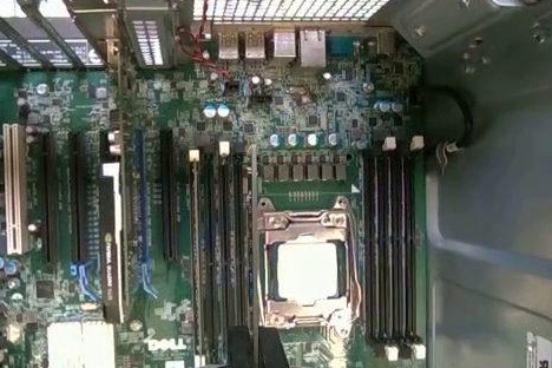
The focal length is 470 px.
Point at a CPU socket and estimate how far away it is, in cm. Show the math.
Position in the image: (308, 261)
Edge pixels: (304, 212), (313, 324)
Apparent span = sqrt((313 - 304)^2 + (324 - 212)^2) = 112 px
Actual span ≈ 8.1 cm
Depth = focal length * actual span / apparent span = 470 * 8.1 / 112 = 34.0 cm
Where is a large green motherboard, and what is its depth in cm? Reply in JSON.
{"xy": [284, 135], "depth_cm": 33.0}
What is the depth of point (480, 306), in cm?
28.0
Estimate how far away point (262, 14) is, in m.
0.275
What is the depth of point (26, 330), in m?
0.320
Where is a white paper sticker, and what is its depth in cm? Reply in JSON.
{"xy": [539, 346], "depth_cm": 23.1}
